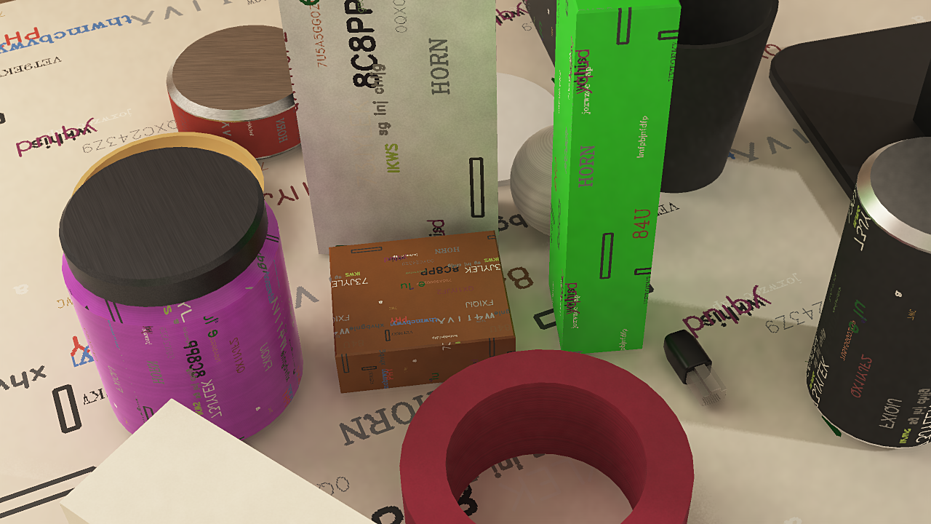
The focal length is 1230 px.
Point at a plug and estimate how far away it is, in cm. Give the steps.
Pixel: (694, 367)
Opposite edges: (671, 333), (716, 400)
Apparent size = √((716 − 671)² + (400 − 333)²) = 81 px
Physical size ≈ 3.7 cm
Depth = focal length × physical size / apparent size = 1230 × 3.7 / 81 = 56.2 cm
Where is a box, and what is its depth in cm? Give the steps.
Pixel: (417, 309)
Opposite edges: (333, 320), (507, 301)
Apparent size = √((507 − 333)² + (320 − 301)²) = 175 px
Physical size ≈ 7.8 cm
Depth = focal length × physical size / apparent size = 1230 × 7.8 / 175 = 54.8 cm
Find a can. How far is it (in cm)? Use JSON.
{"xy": [237, 89], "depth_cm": 65.3}
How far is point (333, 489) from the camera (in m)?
0.515
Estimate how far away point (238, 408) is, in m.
0.513
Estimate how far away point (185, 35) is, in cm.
75.1
